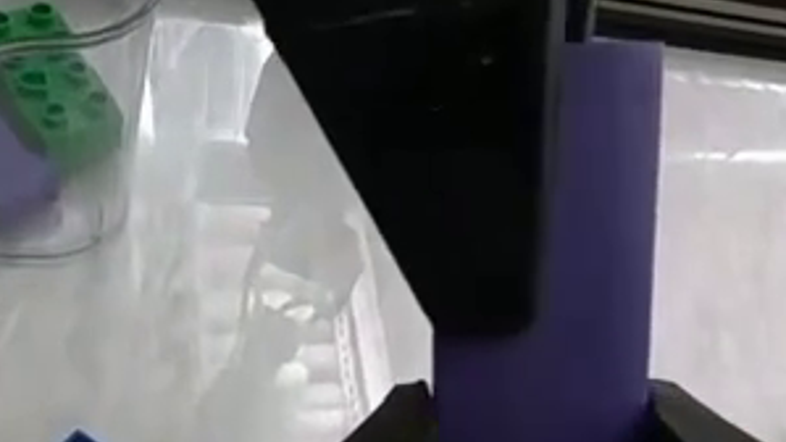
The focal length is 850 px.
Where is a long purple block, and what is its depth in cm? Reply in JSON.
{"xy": [540, 393], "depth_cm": 9.7}
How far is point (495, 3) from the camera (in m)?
0.08
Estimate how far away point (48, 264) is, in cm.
29.3
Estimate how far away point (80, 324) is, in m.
0.28
